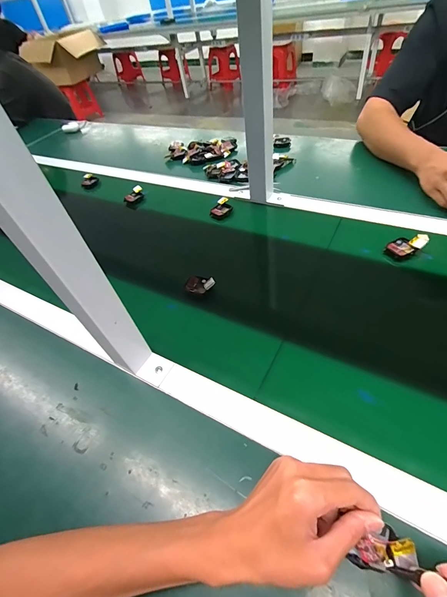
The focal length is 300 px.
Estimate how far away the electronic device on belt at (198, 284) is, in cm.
50.1
